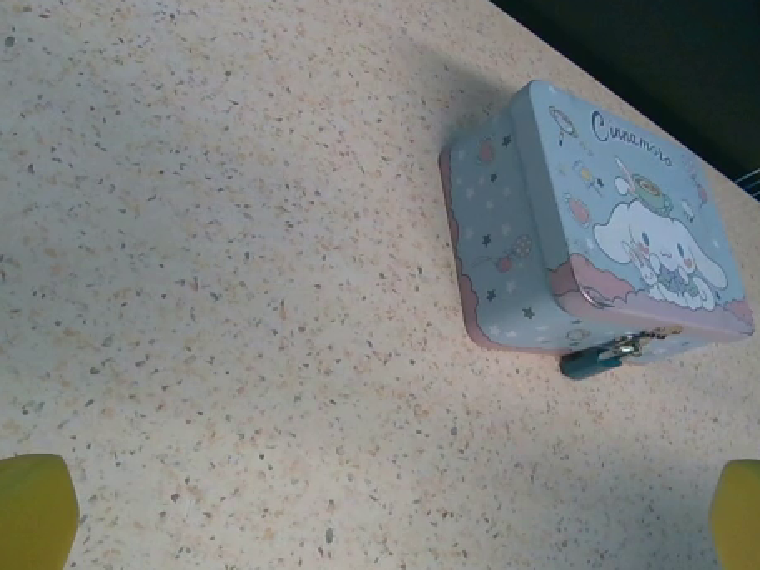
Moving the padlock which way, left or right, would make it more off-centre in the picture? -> Right.
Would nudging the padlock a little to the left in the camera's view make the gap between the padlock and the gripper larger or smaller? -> Smaller.
